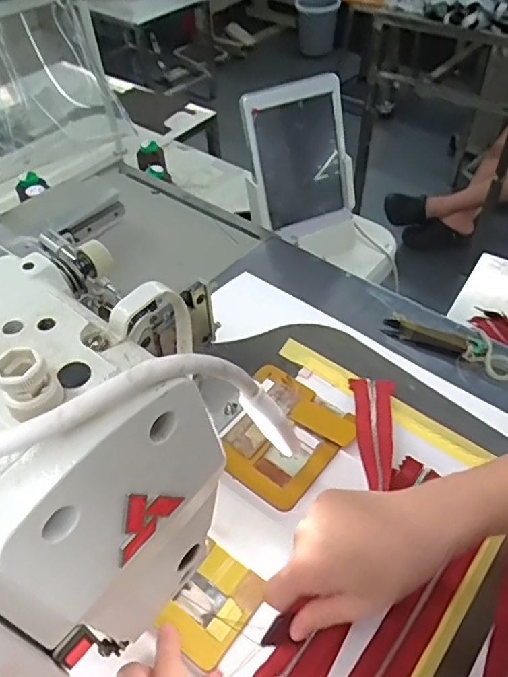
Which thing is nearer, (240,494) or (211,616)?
(211,616)

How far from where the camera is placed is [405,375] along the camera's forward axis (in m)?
0.531

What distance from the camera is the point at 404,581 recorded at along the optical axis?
1.011 ft

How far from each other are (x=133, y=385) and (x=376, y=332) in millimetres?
414

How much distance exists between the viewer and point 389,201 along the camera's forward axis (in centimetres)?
211.6

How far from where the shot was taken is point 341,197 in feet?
2.730

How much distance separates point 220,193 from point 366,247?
0.312 m

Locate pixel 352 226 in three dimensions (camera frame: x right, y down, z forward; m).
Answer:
(0.157, -0.178, 0.858)

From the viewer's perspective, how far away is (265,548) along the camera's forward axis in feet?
1.377

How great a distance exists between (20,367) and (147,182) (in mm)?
684

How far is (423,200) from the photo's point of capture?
81.17 inches

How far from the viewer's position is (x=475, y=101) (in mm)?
1834

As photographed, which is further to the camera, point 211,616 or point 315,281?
point 315,281

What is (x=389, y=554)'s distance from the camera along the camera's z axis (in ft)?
1.014

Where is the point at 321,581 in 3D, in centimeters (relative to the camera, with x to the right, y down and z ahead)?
(4.0, 14.4, 32.0)

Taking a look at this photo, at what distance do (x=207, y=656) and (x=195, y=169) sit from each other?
894 millimetres

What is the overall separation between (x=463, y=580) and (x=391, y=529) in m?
0.125

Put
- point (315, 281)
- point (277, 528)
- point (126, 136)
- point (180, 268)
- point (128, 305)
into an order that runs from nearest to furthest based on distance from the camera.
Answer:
1. point (128, 305)
2. point (277, 528)
3. point (315, 281)
4. point (180, 268)
5. point (126, 136)

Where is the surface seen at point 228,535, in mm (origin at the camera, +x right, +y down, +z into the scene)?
(-20, 156, 427)

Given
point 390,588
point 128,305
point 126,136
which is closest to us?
point 128,305

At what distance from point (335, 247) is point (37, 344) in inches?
27.06

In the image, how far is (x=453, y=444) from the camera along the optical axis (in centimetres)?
47.6

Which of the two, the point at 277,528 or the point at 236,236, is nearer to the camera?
the point at 277,528
